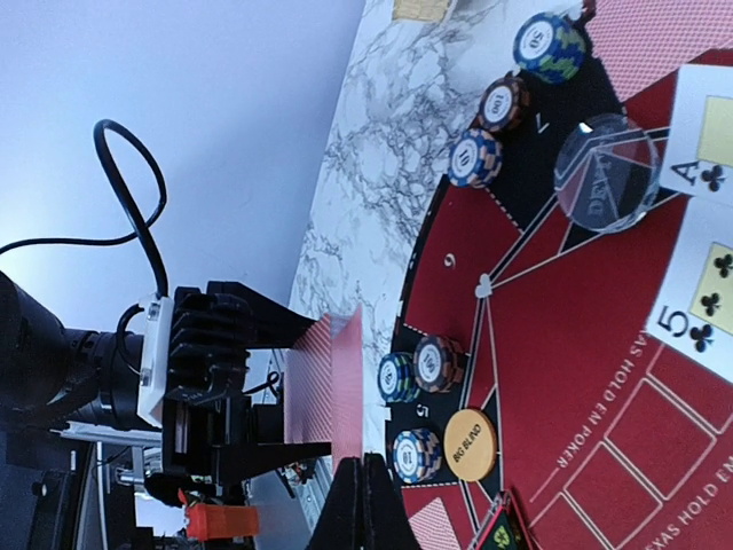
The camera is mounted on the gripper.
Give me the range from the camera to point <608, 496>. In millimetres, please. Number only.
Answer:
139
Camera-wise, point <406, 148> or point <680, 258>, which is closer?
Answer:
point <680, 258>
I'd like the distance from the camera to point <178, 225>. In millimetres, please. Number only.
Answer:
627
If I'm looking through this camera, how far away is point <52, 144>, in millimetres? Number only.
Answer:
498
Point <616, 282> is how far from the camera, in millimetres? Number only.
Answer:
160
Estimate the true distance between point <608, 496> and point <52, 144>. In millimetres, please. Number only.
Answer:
788
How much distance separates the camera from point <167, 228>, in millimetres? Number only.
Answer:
622
